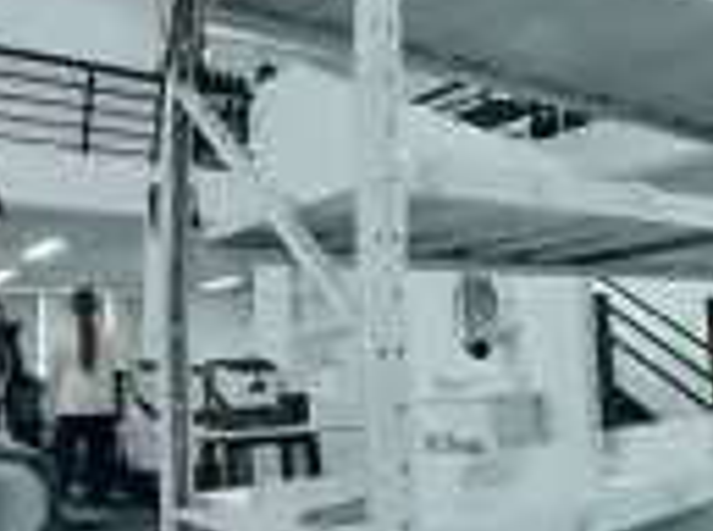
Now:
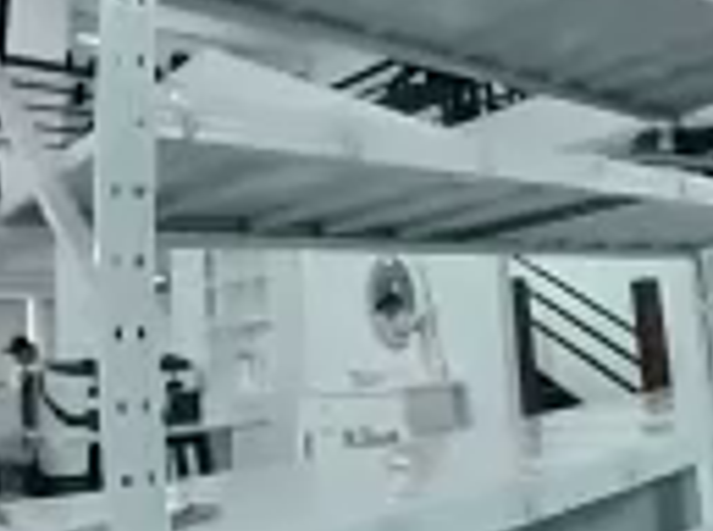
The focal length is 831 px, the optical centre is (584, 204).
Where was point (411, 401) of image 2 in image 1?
[494, 408]
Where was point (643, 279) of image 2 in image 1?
out of view
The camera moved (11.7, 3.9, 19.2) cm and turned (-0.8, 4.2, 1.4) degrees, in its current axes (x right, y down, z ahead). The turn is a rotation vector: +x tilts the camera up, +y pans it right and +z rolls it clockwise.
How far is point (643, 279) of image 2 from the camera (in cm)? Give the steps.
Same point in image 1: out of view, so can't triangulate
Depth ≈ 559.7 cm
